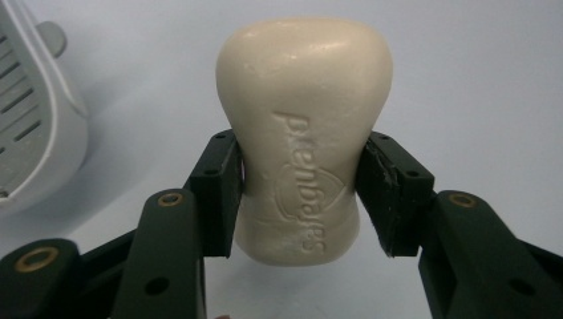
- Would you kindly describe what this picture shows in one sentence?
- A black two-fingered gripper holds a cream bar of soap with embossed lettering above a plain pale surface, with part of a slotted dish at the left.
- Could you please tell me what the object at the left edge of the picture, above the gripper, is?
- A pale slotted dish
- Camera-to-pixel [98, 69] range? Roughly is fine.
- roughly 18 cm
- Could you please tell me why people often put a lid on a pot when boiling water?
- A lid keeps the heat in, so the water boils faster.
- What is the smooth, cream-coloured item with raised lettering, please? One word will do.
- Soap
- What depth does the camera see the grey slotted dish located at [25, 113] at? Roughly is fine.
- roughly 13 cm
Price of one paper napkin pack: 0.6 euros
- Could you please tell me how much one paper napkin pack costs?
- One paper napkin pack costs 0.6 euros.
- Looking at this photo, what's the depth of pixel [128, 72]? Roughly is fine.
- roughly 18 cm
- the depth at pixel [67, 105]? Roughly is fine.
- roughly 13 cm
